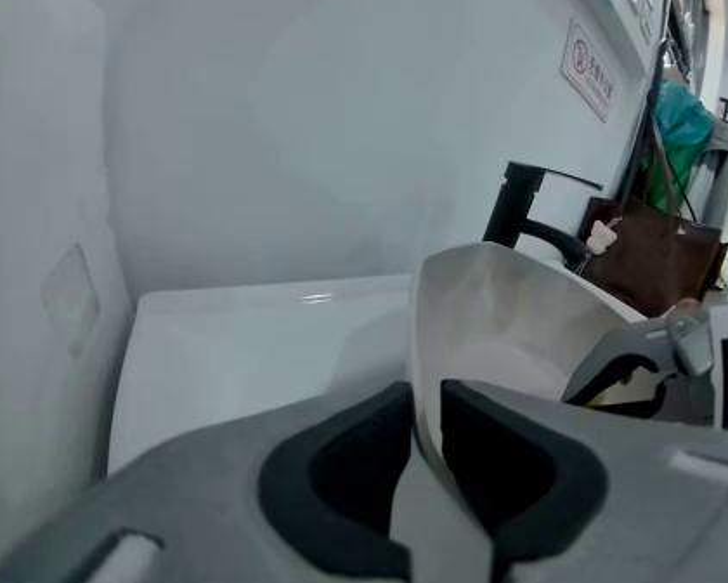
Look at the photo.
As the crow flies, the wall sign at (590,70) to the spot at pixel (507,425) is 0.633 m.
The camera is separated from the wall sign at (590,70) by 0.272 m.
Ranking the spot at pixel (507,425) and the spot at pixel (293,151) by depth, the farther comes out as the spot at pixel (293,151).
